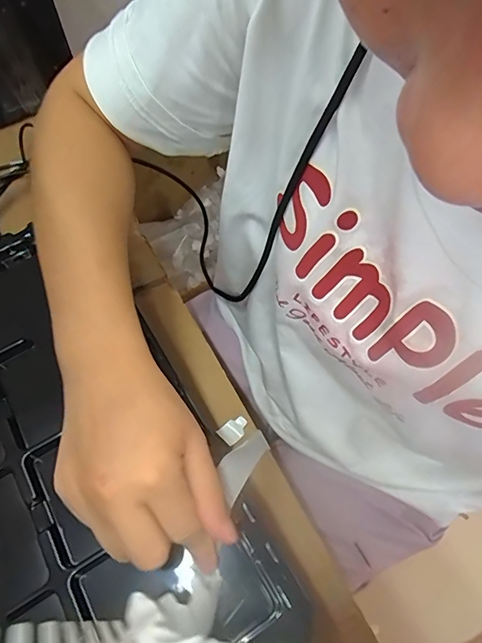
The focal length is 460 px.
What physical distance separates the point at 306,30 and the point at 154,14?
0.104m

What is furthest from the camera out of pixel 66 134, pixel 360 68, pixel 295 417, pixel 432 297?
pixel 295 417

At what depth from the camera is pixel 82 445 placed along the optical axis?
25.0 centimetres

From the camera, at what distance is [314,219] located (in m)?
0.293

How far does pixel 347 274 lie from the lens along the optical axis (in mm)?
300

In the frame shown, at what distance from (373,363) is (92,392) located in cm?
18.2

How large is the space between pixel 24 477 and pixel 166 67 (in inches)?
11.11

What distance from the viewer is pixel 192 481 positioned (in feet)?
0.838

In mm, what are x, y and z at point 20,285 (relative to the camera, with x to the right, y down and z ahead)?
(-178, -29, 371)

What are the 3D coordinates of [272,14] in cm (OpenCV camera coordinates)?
(1.7, -16.4, 24.6)

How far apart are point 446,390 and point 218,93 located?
0.787 feet

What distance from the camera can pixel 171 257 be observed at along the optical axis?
3.458 feet

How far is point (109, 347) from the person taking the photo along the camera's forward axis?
27.3 centimetres

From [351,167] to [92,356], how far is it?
18.5 cm

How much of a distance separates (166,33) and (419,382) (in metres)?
0.267

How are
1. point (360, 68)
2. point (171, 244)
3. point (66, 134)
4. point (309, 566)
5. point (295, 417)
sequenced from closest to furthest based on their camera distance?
point (360, 68), point (66, 134), point (309, 566), point (295, 417), point (171, 244)

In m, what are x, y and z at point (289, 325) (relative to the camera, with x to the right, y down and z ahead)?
(0.040, 0.003, 0.385)

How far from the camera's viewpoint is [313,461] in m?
0.491

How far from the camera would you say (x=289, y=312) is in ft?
1.197

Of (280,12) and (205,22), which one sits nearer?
(280,12)

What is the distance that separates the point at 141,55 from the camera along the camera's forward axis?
11.64 inches

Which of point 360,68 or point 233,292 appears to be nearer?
point 360,68

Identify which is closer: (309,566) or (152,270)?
(309,566)
